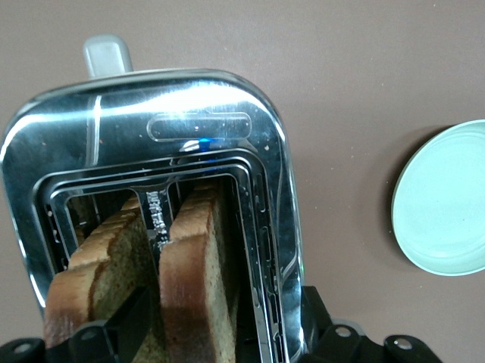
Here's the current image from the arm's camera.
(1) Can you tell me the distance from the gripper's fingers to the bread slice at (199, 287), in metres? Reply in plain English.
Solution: The bread slice at (199, 287) sits 0.044 m from the gripper's fingertips.
